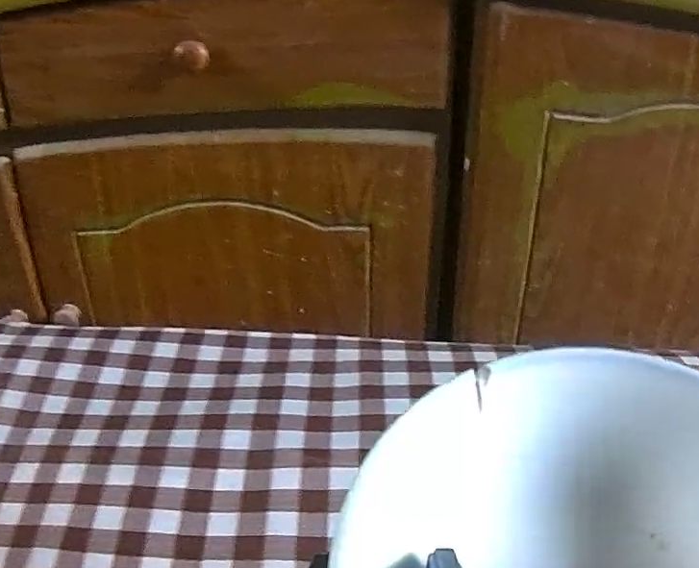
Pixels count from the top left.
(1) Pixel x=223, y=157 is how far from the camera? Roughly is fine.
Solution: 57 centimetres.
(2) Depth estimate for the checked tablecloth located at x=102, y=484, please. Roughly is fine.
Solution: 36 centimetres.
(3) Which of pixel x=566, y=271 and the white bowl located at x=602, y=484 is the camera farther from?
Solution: Pixel x=566, y=271.
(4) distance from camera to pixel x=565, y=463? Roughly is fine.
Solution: 17 centimetres.
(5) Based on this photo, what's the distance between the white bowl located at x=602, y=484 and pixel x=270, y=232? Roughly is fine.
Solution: 47 centimetres.
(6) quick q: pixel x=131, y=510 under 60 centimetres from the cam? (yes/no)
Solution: Yes.
